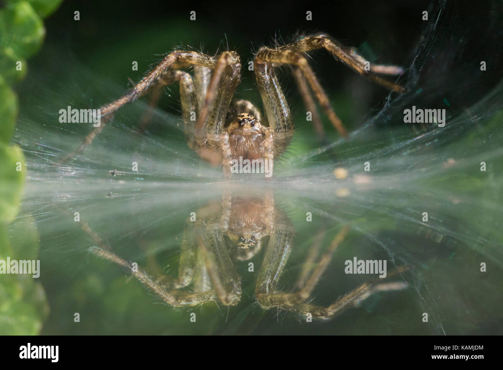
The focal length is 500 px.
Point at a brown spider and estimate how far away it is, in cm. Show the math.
Pixel: (241, 117)
Edges: (63, 160), (402, 69)
Apparent size = sqrt((402 - 63)**2 + (160 - 69)**2) = 351 px
Real size ~ 3.0 cm
Depth = focal length * real size / apparent size = 500 * 3.0 / 351 = 4.3 cm
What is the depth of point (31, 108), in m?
0.041
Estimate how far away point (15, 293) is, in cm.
2.3
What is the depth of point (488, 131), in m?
0.044
